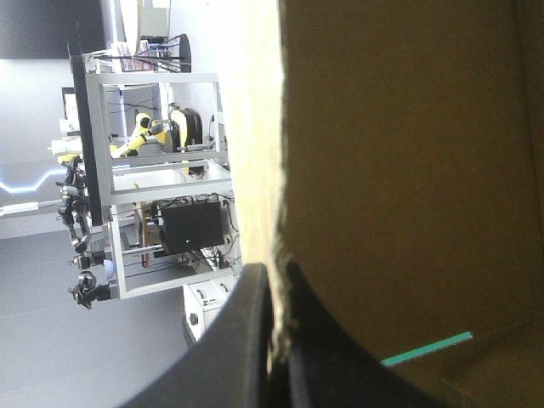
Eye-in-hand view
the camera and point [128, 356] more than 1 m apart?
yes
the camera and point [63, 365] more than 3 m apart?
no
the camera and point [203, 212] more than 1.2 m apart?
yes
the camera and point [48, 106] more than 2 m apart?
yes
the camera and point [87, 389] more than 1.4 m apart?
yes
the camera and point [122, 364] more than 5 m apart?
no
